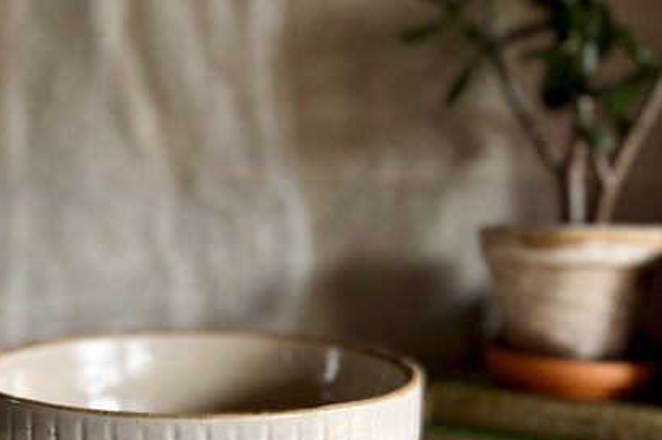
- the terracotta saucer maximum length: 9.8 cm.
